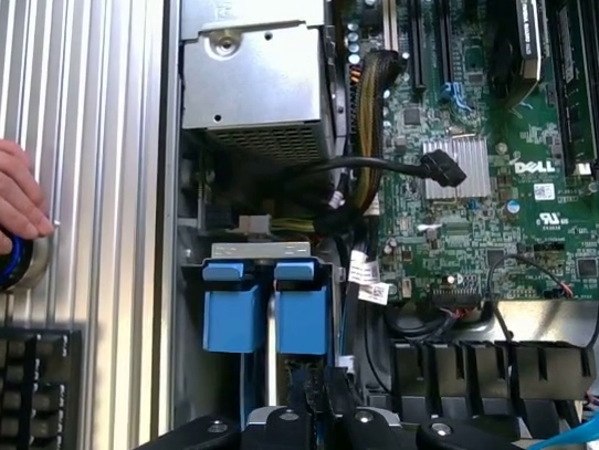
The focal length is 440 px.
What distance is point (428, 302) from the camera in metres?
0.312

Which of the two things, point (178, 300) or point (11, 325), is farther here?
point (11, 325)

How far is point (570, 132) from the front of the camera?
308 mm

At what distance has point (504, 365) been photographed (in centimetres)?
23.4

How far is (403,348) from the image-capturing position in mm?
242

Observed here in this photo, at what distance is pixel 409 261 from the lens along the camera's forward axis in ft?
1.046

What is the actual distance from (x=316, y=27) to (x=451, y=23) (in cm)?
19.3

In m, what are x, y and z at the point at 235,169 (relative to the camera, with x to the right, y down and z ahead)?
(-0.035, -0.030, 0.238)

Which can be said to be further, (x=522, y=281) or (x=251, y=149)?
(x=522, y=281)

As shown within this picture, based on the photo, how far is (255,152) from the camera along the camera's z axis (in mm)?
227

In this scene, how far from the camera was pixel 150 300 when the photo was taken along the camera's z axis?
36.3cm

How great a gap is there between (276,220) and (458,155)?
148 millimetres

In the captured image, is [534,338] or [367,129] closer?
[367,129]

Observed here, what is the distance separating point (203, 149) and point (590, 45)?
0.947 ft

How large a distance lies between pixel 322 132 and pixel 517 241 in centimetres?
18.9

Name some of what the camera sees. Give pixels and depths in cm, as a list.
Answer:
- ribbed metal table [82, 111]: 39.2 cm
- keyboard [1, 398]: 32.9 cm

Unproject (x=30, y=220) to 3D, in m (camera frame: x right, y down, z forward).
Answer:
(-0.226, -0.004, 0.354)

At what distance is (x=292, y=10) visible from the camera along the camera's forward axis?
0.193m
